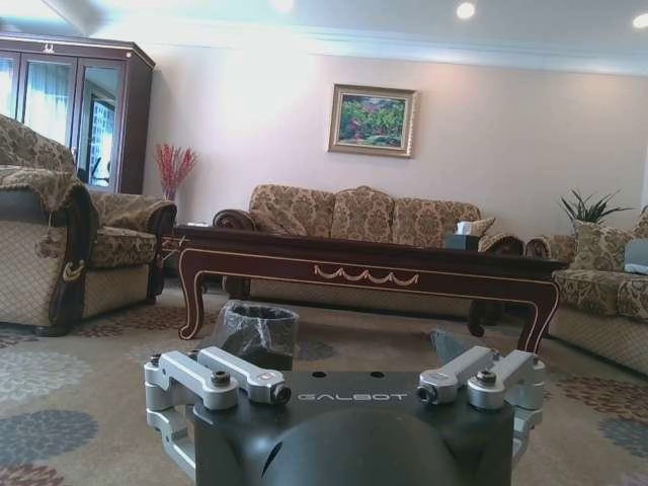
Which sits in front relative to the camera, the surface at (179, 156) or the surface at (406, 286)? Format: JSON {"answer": "surface at (406, 286)"}
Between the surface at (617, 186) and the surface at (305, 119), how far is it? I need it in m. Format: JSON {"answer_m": 2.95}
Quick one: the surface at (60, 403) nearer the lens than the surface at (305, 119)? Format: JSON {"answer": true}
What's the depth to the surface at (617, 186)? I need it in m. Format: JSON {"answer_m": 3.61}
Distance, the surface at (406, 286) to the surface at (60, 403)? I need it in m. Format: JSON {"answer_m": 1.28}
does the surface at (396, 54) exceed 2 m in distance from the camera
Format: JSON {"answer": true}
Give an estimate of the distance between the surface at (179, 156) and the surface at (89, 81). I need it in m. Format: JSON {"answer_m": 0.97}
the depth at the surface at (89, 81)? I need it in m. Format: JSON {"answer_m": 3.47}
